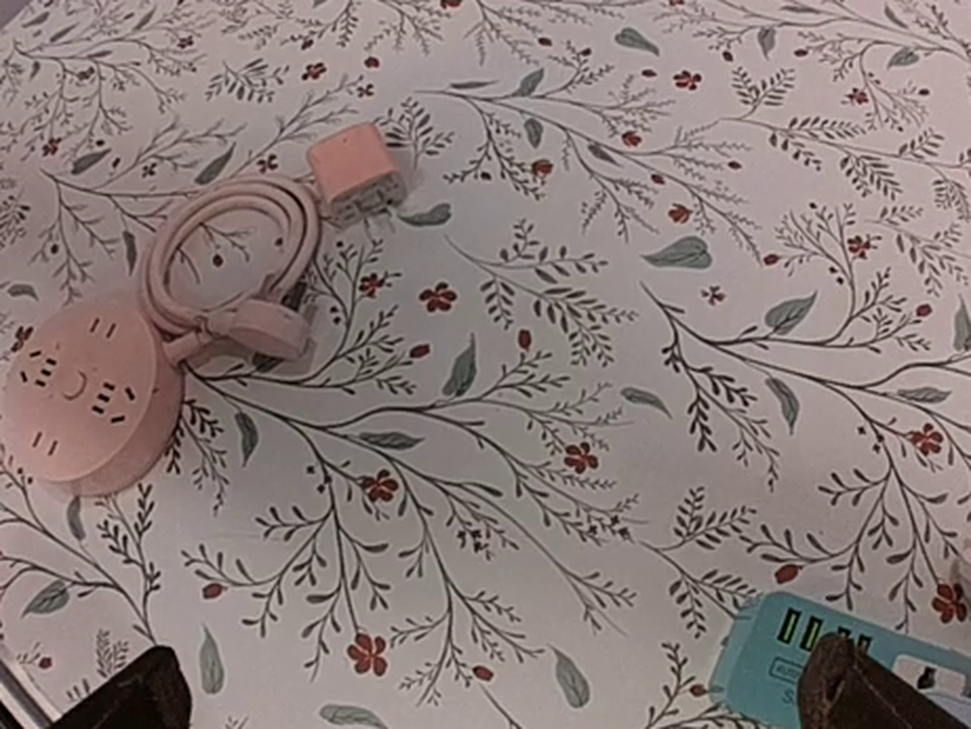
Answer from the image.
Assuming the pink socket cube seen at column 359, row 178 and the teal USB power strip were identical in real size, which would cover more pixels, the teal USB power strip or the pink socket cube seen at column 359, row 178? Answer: The teal USB power strip
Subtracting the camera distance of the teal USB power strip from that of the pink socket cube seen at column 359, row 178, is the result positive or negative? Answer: Positive
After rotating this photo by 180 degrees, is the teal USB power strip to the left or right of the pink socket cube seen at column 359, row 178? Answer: Left
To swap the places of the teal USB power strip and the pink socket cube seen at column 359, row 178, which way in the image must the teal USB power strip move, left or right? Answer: Left
